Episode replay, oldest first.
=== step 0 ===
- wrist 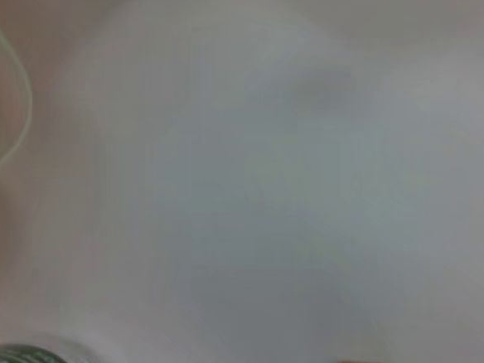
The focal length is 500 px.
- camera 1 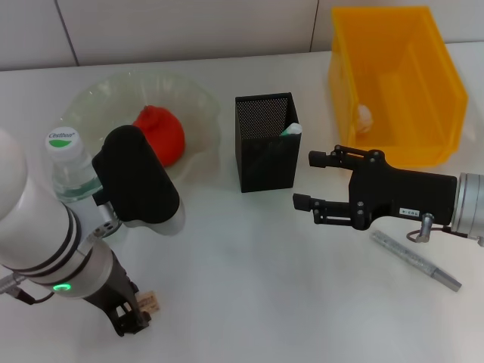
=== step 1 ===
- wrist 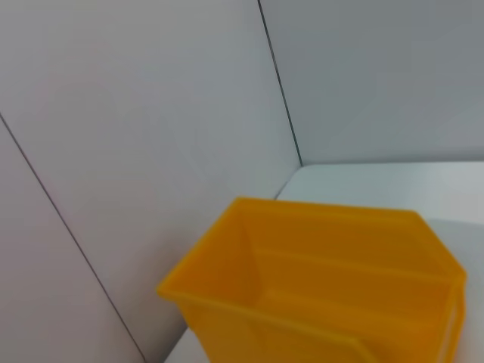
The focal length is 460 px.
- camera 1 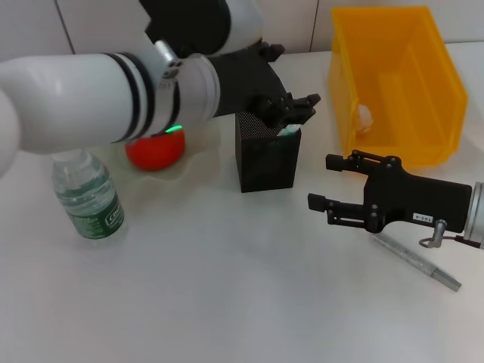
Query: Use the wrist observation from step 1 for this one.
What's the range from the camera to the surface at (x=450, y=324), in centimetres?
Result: Relative to the camera, the surface at (x=450, y=324) sits at a depth of 35.7 centimetres.
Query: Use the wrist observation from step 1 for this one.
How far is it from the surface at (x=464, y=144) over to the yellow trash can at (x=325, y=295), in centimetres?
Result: The Euclidean distance from the surface at (x=464, y=144) to the yellow trash can at (x=325, y=295) measures 31.6 centimetres.
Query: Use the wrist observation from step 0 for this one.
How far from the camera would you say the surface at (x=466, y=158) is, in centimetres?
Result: Along the camera's viewing axis, the surface at (x=466, y=158) is 20.3 centimetres out.
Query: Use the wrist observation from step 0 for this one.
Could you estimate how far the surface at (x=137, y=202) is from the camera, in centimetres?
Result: Measured from the camera, the surface at (x=137, y=202) is 20.5 centimetres away.
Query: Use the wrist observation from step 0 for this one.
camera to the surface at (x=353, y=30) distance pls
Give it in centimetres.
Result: From where the picture was taken, the surface at (x=353, y=30) is about 21.5 centimetres away.
